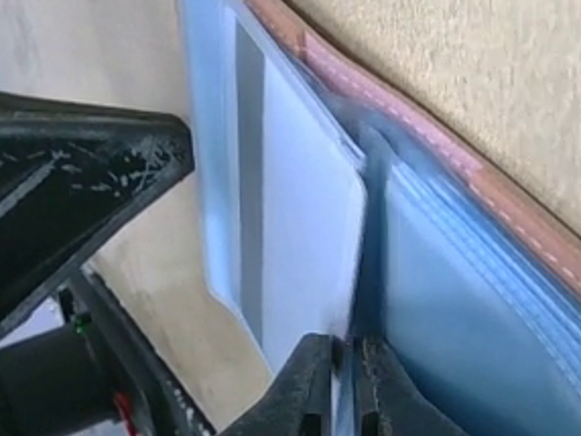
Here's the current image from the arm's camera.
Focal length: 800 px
Input: Quick one: depth of the point at (196, 426)? Tell me briefly.
Output: Depth: 0.359 m.
Input: Checking: how far is the point at (478, 157) from my camera right now? Tell me briefly.
Output: 0.106 m from the camera.
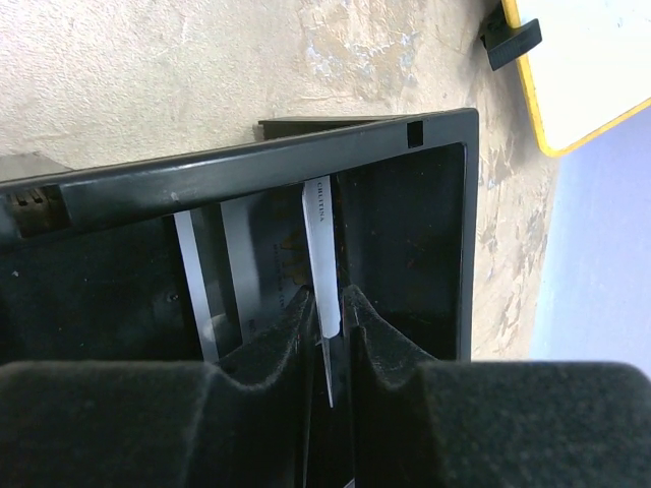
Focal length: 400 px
Input: Quick one: depth of the point at (8, 134)? Tell me briefly.
Output: Depth: 0.115 m.
Input: Checking: how far is the point at (397, 182) from my camera right now? Tell me briefly.
Output: 0.159 m from the camera.
